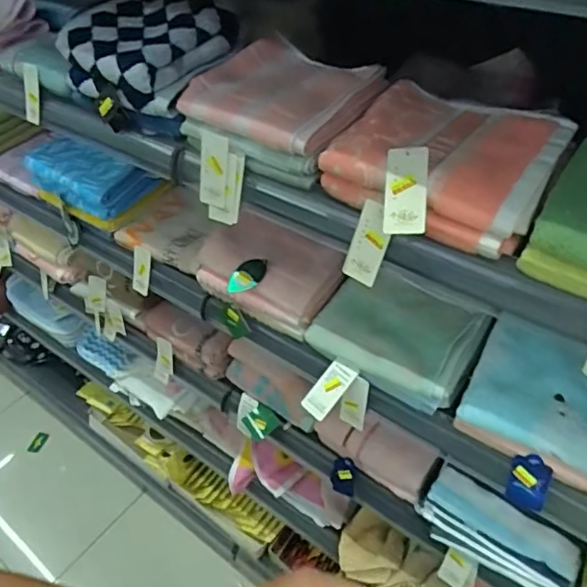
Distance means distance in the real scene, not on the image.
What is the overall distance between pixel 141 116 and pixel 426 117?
1.082 feet

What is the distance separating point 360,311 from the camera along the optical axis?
720 millimetres

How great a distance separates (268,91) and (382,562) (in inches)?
33.69

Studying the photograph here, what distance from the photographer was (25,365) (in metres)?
1.861

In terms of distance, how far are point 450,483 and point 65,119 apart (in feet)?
2.381

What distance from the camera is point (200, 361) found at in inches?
38.59

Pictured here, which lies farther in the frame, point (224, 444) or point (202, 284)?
point (224, 444)

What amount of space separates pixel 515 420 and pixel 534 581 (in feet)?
0.855

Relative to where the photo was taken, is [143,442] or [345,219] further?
[143,442]

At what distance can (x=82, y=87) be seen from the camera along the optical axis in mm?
663

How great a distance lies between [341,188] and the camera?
53.3 cm

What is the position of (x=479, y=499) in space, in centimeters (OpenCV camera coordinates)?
(24.9, 27.6, 72.8)

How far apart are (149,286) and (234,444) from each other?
1.724ft

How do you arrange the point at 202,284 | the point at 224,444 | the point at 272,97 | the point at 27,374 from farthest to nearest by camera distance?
the point at 27,374 → the point at 224,444 → the point at 202,284 → the point at 272,97

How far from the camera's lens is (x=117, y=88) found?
61.9 centimetres

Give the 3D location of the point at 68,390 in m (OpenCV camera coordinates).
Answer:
(-0.743, 0.320, 1.768)

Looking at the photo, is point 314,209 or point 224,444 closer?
point 314,209

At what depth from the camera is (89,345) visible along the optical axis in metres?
1.437

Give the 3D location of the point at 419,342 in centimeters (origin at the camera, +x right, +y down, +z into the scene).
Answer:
(15.7, 6.1, 67.5)

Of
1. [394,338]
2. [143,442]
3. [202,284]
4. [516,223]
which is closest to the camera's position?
[516,223]

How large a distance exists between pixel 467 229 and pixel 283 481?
0.818 m

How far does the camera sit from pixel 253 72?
0.608m

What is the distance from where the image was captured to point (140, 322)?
1054 mm
